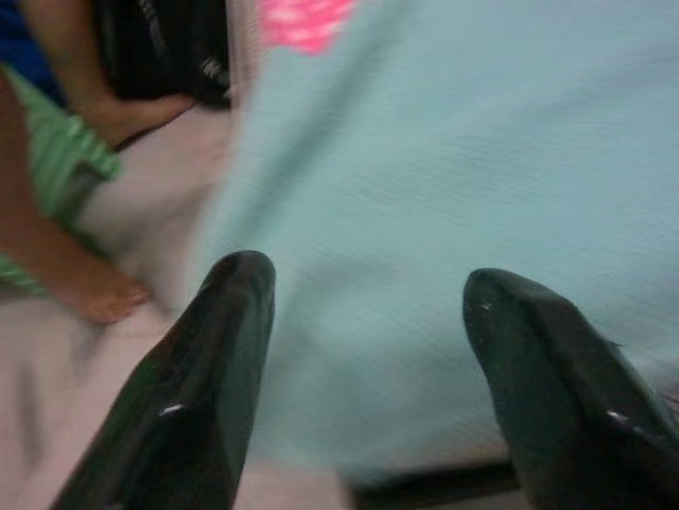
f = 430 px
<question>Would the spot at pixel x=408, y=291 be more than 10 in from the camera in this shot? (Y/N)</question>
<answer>N</answer>
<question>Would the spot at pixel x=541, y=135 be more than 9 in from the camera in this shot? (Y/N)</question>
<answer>N</answer>
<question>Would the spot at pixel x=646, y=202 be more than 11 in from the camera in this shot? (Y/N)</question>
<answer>N</answer>
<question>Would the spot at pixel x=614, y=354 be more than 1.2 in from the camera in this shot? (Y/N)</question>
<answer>Y</answer>
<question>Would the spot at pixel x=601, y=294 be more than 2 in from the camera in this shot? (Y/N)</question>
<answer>Y</answer>
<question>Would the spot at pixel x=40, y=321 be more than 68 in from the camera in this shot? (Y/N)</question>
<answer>N</answer>
